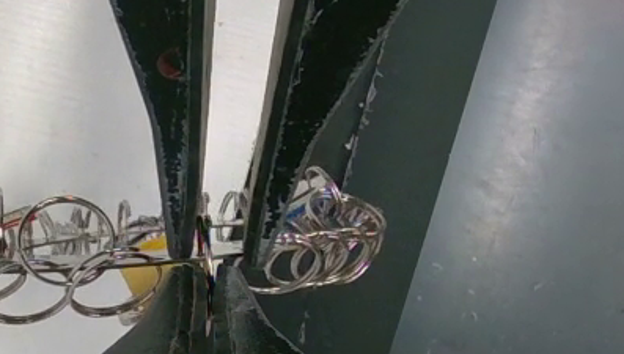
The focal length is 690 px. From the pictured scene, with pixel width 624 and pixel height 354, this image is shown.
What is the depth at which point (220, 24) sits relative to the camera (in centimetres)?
41.4

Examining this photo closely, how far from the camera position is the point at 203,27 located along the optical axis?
0.109 metres

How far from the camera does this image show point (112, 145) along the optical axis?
0.401 metres

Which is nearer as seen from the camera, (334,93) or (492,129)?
(334,93)

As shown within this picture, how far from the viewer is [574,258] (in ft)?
1.651

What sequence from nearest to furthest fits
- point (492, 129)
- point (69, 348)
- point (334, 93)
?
1. point (334, 93)
2. point (69, 348)
3. point (492, 129)

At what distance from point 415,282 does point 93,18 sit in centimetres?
26.7

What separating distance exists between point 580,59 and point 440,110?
10.8cm

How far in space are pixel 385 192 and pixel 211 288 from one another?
0.334 metres

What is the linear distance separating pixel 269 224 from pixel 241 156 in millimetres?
289

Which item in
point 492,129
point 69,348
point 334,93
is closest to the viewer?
point 334,93

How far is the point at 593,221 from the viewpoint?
505 millimetres

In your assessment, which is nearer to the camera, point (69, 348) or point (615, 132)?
point (69, 348)

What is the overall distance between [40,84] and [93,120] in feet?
0.122

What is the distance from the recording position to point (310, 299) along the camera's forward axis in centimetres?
44.7

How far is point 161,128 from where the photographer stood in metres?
0.121

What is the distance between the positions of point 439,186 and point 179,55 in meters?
0.372

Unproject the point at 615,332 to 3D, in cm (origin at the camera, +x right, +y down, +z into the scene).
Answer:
(21.5, 11.2, 51.8)

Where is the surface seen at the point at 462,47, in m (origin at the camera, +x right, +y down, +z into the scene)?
(0.096, -0.084, 0.464)

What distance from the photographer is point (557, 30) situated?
48.5 cm

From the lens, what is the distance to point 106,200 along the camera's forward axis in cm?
40.3

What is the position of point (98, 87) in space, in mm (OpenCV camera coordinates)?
(-128, -53, 396)
